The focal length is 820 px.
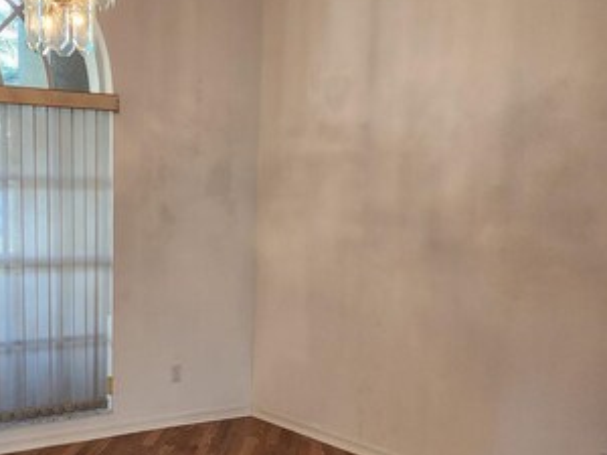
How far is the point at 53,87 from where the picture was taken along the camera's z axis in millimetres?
4334

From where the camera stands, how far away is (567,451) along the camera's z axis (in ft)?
12.1

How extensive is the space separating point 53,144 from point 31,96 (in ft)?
0.92

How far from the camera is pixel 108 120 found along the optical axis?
4.58 meters

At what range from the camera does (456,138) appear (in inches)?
164

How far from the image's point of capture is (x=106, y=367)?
15.2 feet

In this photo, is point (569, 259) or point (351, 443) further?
point (351, 443)

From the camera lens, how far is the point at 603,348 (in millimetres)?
3565

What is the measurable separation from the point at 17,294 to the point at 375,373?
198cm

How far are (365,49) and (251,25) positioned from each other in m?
0.91

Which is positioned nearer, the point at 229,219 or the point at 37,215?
the point at 37,215

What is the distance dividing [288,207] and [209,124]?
693 millimetres

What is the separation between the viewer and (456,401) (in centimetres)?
412

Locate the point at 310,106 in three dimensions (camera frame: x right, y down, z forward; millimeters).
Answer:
(27, -699, 4925)

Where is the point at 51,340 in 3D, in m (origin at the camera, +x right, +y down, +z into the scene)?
(-1.39, 0.62, 4.37)

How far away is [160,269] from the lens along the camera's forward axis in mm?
4811

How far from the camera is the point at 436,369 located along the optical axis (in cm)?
421

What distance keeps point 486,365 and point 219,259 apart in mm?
1826

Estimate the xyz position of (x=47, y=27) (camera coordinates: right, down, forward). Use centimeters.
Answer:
(-85, -66, 271)

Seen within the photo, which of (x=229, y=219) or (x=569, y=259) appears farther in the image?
(x=229, y=219)

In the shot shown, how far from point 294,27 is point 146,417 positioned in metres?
2.49
